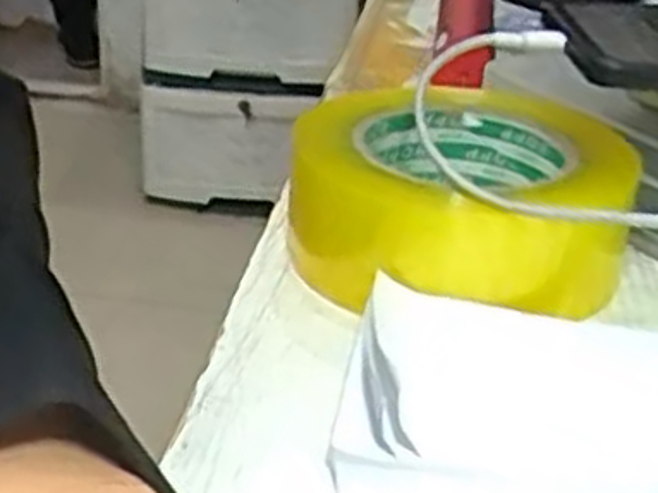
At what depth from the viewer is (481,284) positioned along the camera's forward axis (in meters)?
0.400

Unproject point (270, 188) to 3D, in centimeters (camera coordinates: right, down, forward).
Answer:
(-11.7, -11.7, 234.0)

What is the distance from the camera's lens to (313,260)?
1.509 ft

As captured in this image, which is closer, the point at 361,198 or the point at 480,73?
the point at 361,198

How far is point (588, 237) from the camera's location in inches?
17.84

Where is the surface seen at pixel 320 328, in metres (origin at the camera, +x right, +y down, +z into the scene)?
(-0.003, 0.029, 0.408)

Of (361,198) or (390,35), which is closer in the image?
(361,198)

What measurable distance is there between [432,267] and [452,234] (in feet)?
0.050

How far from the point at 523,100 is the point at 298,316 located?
0.461ft

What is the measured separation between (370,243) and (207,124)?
2.000m

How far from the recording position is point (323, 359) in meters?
0.387

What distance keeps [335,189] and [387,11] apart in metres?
0.409

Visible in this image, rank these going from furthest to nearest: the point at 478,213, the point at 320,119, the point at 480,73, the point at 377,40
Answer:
the point at 377,40 > the point at 480,73 > the point at 320,119 > the point at 478,213

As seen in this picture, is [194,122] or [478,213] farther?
[194,122]

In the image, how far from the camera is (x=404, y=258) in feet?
1.327

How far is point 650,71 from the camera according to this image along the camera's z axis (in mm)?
405

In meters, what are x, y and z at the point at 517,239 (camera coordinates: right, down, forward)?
(0.062, -0.002, 0.390)

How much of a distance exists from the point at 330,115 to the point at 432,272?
0.092 meters

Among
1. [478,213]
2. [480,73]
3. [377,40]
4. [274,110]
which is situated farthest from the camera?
[274,110]

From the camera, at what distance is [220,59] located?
2321 millimetres

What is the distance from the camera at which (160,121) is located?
8.092 ft

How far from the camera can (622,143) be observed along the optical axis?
446mm

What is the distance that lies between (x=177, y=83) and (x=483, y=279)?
78.80 inches
